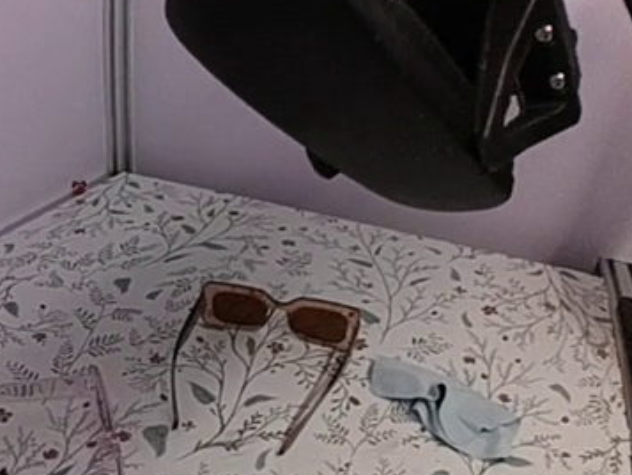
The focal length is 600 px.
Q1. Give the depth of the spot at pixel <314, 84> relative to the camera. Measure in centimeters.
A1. 16.5 cm.

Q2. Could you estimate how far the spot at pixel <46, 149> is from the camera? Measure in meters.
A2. 0.771 m.

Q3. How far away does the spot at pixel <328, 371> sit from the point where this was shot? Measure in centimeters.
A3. 50.8 cm.

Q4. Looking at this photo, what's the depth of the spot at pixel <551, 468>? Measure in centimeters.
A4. 41.7 cm.

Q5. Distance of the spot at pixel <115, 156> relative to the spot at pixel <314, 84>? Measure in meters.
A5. 0.829 m.

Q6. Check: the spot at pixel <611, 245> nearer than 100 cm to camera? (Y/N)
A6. Y.

